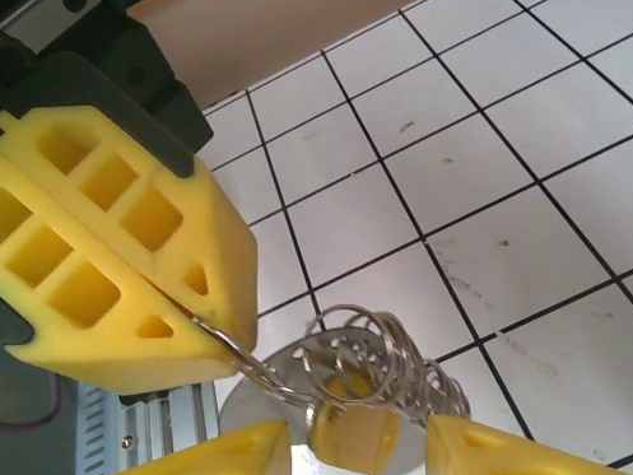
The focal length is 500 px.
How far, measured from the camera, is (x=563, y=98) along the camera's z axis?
42.2 centimetres

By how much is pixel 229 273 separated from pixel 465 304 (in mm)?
282

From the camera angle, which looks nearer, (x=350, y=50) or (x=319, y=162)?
(x=319, y=162)

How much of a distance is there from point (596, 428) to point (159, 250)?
0.936ft

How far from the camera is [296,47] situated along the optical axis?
624 mm

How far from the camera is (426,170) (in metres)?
0.437

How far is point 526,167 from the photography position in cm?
40.0

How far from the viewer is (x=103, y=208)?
105 mm

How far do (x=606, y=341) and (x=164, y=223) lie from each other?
11.73 inches

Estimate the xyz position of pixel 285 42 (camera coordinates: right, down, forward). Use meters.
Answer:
(-0.038, -0.246, 0.649)

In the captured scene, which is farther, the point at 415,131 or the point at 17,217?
the point at 415,131

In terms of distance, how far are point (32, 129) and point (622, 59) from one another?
18.49 inches

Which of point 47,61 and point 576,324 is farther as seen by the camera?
point 576,324

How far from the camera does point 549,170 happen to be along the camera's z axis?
1.274 ft

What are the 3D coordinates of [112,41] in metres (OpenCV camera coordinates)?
(-0.056, -0.054, 0.144)

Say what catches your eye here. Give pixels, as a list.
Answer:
- keyring (372, 343)
- yellow-headed key (354, 434)

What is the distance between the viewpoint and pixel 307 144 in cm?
51.5

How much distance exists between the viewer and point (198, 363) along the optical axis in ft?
0.322
